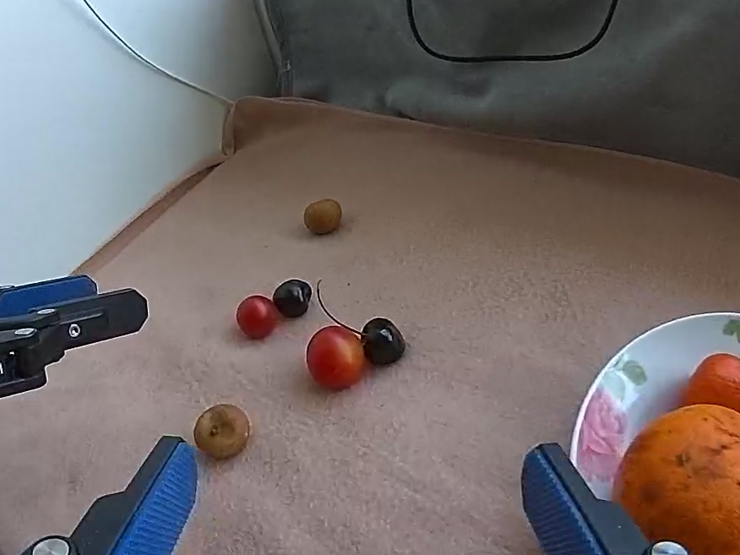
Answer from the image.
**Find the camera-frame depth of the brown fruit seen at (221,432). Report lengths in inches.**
~9.7 in

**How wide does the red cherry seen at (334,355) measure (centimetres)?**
~3.0 cm

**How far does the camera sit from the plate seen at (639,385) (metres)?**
~0.212 m

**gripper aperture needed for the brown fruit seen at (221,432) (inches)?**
~1.0 in

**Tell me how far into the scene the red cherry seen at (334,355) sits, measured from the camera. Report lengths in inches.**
~10.4 in

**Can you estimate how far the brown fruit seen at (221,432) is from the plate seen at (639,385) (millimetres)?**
~200 mm

